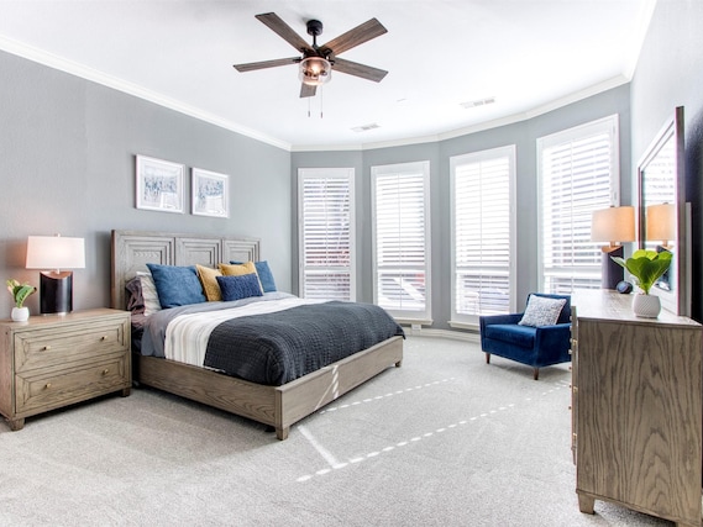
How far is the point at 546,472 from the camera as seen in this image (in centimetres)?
214

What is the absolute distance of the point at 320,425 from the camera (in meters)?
2.74

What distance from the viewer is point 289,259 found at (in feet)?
20.1

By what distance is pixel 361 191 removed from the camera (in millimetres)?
6036

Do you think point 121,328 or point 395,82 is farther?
point 395,82

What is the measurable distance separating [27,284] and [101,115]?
5.55 ft

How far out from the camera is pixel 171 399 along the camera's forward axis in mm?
3232

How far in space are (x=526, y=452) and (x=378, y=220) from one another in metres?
4.08

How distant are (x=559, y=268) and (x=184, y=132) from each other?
15.0 feet

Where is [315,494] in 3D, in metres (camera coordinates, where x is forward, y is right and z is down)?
(1.94, -0.18, 1.15)

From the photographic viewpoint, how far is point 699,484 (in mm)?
1605

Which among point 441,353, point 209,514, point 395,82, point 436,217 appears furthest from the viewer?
point 436,217

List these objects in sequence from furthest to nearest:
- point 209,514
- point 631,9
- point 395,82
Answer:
point 395,82 > point 631,9 > point 209,514

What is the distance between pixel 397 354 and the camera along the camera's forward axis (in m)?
4.07

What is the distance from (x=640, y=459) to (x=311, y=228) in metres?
5.00

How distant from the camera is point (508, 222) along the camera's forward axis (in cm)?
502

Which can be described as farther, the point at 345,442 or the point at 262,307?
the point at 262,307

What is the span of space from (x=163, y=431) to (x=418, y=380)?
2.20 meters

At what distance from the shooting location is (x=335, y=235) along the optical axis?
607 centimetres

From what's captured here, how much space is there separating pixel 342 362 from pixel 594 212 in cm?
240

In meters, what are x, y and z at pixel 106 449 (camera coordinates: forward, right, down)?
(2.36, -1.50, 1.15)

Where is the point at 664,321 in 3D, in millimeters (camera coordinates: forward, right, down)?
(1717, 1354, 252)

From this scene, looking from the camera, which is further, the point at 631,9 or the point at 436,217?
the point at 436,217
